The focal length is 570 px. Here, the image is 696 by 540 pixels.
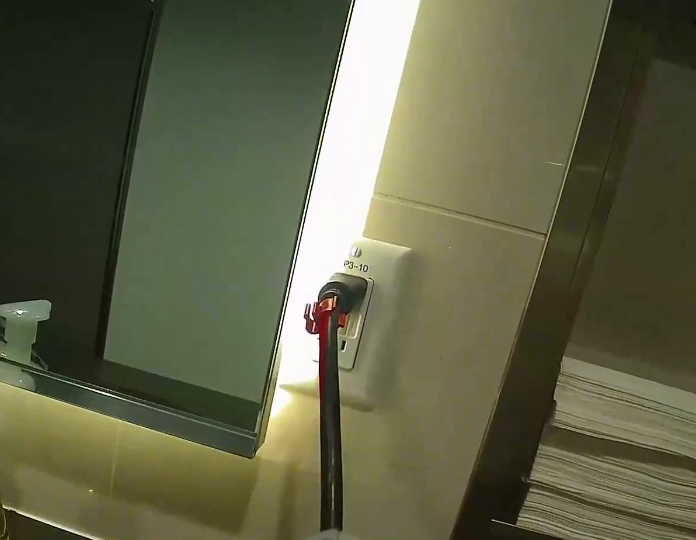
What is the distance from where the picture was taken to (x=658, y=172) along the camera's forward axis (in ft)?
1.53

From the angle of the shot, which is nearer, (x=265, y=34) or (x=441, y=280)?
(x=265, y=34)

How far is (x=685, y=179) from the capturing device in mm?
465

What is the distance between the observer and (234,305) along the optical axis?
1.271ft

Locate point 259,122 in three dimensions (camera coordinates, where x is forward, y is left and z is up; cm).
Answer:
(37.3, 5.5, 9.5)

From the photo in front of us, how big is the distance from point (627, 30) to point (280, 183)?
0.25 meters

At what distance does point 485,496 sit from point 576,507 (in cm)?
7.8

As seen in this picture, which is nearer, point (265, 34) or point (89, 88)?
point (265, 34)

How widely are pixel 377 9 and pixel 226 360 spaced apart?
0.26 metres

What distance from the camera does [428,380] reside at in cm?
40.5

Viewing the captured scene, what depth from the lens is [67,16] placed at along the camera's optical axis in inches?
16.44

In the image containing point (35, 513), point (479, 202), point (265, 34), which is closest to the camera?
point (265, 34)

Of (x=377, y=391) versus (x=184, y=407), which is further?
(x=377, y=391)

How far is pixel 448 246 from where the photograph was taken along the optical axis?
40.0 centimetres

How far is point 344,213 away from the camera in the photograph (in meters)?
0.41

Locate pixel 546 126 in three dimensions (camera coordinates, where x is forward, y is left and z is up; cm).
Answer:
(38.8, -13.1, 9.7)

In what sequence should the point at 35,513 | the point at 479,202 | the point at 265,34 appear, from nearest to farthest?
the point at 265,34 < the point at 479,202 < the point at 35,513

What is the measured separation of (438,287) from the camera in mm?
401

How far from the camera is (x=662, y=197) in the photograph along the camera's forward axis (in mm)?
468

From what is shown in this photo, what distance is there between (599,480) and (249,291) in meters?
0.30

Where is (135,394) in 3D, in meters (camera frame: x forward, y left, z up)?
(0.379, 0.148, -0.082)

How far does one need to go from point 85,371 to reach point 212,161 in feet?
0.58

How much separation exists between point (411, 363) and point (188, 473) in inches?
7.99
